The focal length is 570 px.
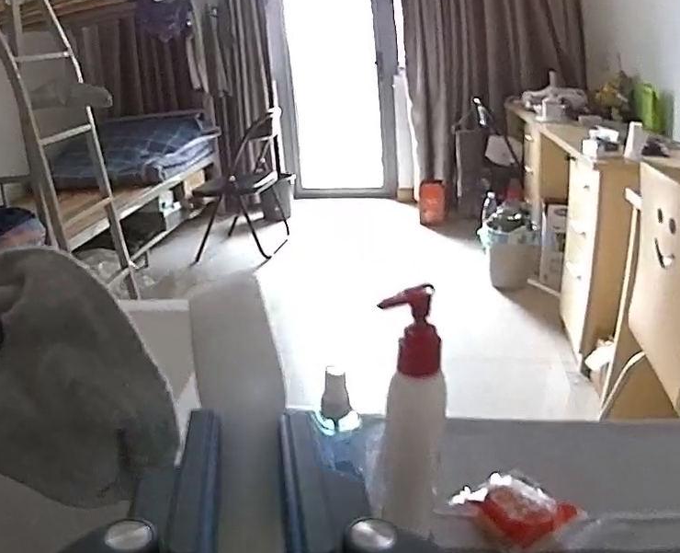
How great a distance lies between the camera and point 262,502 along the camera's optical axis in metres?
0.106

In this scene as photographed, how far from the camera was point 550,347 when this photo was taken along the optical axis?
81.37 inches

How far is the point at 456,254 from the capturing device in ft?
9.633

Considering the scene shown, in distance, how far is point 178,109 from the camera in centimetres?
376.3

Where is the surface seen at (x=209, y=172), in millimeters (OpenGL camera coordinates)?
(-860, 700, -3667)

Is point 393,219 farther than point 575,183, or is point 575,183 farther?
point 393,219

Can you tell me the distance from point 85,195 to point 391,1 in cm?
236.2

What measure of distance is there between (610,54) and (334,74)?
6.082 feet

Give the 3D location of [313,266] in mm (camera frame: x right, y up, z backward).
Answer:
(-133, 51, -2880)

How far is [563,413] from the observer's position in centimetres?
169.2

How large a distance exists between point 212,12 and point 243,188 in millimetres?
1293

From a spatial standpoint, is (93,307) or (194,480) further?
(93,307)

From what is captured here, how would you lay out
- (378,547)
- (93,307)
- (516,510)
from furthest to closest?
1. (516,510)
2. (93,307)
3. (378,547)

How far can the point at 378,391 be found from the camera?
186.5 cm

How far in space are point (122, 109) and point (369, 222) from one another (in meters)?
1.989

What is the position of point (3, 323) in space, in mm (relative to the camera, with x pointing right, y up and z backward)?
(-101, -14, -149)

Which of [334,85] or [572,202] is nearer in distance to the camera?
[572,202]

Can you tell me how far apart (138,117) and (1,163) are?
1.185 m

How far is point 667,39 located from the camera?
1981 mm

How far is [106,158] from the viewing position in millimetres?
3064

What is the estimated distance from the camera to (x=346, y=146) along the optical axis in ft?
12.781

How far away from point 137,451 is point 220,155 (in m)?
3.745

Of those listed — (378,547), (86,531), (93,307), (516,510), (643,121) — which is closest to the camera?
(378,547)
